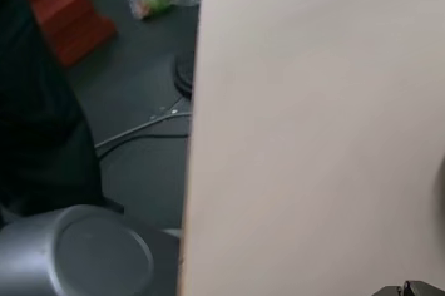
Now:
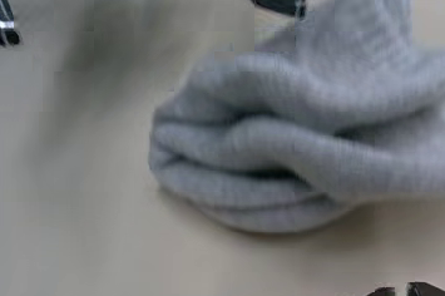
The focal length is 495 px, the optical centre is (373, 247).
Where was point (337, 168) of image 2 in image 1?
moved
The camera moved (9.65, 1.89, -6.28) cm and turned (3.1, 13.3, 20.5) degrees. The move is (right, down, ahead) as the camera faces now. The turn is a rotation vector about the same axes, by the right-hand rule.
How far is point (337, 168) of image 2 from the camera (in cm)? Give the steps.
In image 1: it moved, so can't triangulate
Estimated depth ≈ 14.8 cm
